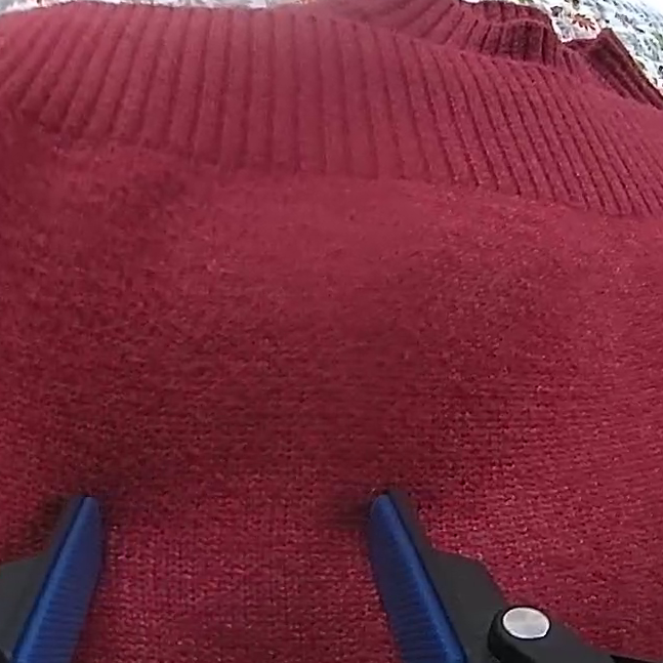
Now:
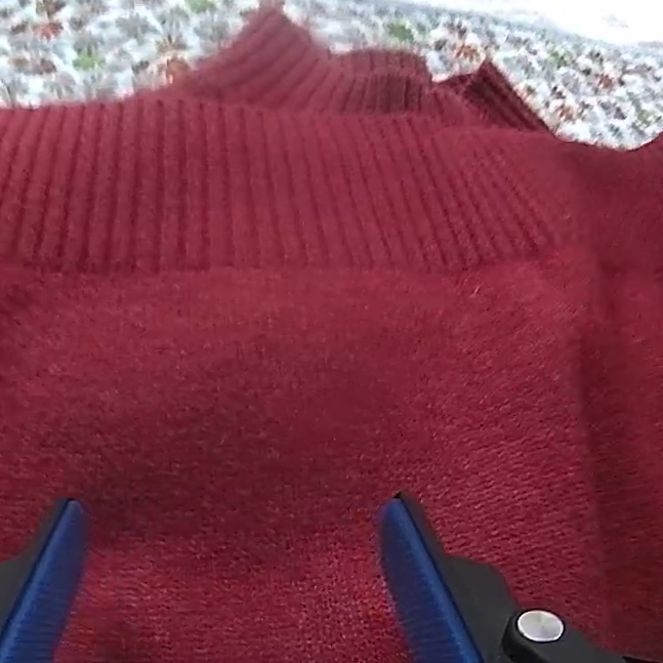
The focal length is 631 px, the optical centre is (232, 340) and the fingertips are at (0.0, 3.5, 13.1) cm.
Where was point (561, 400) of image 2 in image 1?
out of view
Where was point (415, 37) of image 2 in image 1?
[534, 0]
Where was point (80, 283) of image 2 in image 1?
[240, 178]
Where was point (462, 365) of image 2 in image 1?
[626, 305]
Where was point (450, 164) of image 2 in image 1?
[595, 118]
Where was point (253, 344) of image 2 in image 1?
[435, 258]
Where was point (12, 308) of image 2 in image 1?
[163, 198]
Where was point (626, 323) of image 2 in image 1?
out of view
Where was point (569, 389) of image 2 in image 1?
out of view
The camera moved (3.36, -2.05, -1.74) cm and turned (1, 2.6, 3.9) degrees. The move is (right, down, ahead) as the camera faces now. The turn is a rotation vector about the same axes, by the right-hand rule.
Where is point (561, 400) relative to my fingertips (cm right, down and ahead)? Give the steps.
Same point in image 1: out of view, so can't triangulate
Estimated depth ≈ 15.9 cm
Right of the camera ≈ 9.2 cm
Down from the camera ≈ 1.7 cm
Offset = (right, down, depth) - fingertips = (9.2, 1.7, 15.9) - (0.0, 3.5, 13.1) = (9.2, -1.8, 2.8) cm
Would closing now pinch that exact spot? no
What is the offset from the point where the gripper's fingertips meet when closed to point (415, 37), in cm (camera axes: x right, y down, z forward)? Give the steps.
Same point in image 1: (534, 0)
Lens distortion: too large to triangulate
Estimated depth ≈ 27.0 cm
Right of the camera ≈ 8.8 cm
Down from the camera ≈ -14.6 cm
Offset = (right, down, depth) - fingertips = (8.8, -14.6, 27.0) - (0.0, 3.5, 13.1) = (8.8, -18.1, 13.9) cm
Would closing now pinch that exact spot? no
